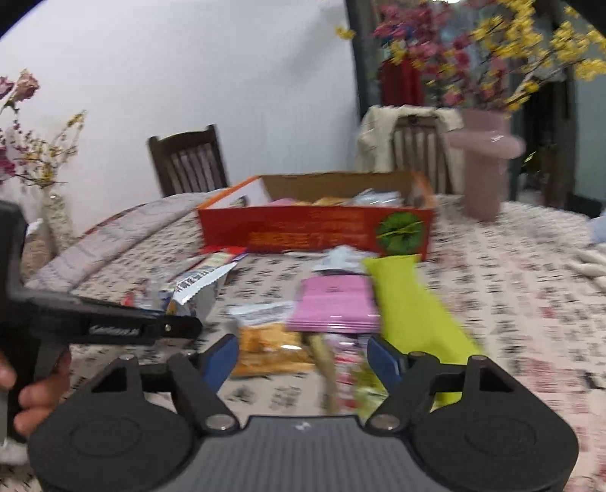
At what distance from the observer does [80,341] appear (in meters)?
0.17

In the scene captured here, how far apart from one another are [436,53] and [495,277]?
0.35m

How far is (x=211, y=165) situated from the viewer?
1.17 m

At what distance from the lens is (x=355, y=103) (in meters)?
1.57

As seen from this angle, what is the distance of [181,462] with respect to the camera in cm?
4.0

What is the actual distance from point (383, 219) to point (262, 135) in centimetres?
158.3

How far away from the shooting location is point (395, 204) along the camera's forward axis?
0.43 metres

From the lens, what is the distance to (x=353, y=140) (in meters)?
1.69

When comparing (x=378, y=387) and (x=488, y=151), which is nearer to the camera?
(x=378, y=387)

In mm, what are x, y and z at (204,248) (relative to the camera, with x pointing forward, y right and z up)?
(403, -149, 36)

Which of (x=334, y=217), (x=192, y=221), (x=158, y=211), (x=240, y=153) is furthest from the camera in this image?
(x=240, y=153)

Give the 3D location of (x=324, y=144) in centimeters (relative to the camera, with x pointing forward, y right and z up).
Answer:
(173.1, 13.5, 85.6)

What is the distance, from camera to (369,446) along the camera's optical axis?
4.8 centimetres

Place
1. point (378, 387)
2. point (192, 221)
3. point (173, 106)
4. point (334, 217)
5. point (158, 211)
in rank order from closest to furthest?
point (378, 387), point (334, 217), point (192, 221), point (158, 211), point (173, 106)

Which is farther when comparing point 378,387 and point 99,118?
point 99,118

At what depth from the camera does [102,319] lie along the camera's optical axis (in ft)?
0.62

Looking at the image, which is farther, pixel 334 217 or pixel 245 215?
pixel 245 215

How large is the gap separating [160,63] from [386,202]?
105.9cm

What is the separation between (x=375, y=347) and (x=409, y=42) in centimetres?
48.7

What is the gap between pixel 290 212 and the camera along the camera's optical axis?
33.5cm

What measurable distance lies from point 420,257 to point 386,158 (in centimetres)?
94.5

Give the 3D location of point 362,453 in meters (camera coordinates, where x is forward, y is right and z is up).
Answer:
(0.046, 0.011, -0.036)

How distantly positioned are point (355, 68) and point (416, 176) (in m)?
1.55
